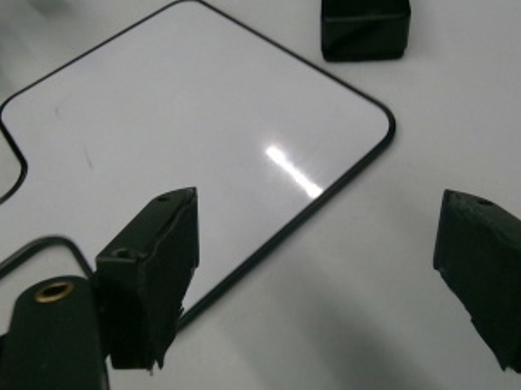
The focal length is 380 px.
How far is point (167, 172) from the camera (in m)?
0.19
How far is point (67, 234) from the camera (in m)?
0.18
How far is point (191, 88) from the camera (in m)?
0.22
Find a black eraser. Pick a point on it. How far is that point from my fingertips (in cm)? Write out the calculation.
Where the fingertips would meet: pixel (309, 205), depth ≈ 11.2 cm
Black eraser: pixel (365, 2), depth ≈ 21.0 cm
Ahead = object depth − fingertip depth = 21.0 − 11.2 = 9.8 cm
Right of the fingertips ≈ 4.0 cm
Down from the fingertips ≈ -10.9 cm
Total distance = √(ahead² + right² + down²) = √(9.8² + 4.0² + (-10.9)²) = 15.2 cm
